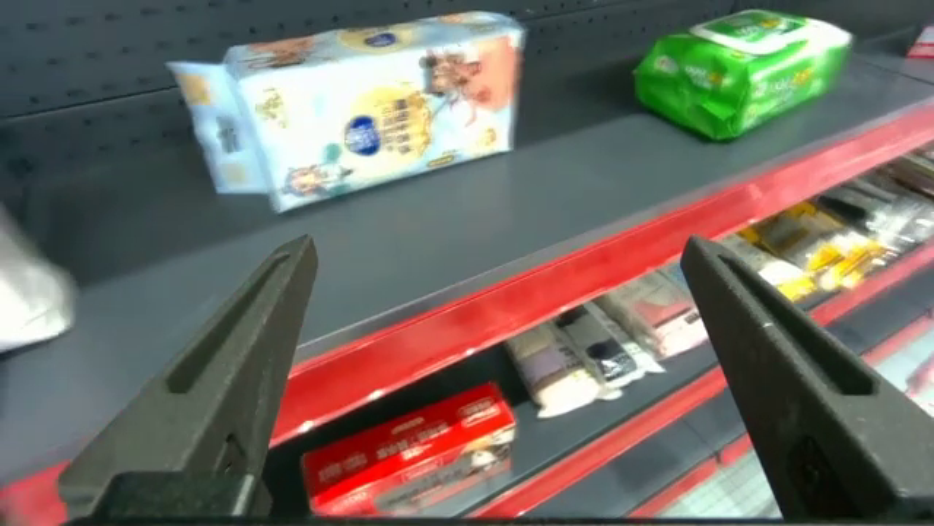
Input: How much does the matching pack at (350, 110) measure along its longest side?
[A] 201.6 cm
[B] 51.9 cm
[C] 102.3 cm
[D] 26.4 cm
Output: D
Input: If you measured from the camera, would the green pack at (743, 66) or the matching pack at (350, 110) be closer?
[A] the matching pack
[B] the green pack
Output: A
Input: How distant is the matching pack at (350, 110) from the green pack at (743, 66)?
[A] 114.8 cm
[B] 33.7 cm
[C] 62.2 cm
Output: B
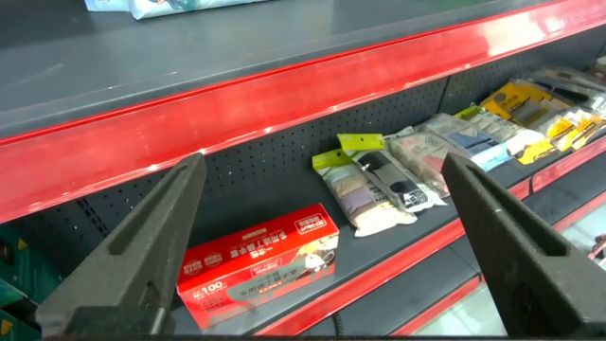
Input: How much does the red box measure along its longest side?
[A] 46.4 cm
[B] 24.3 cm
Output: B
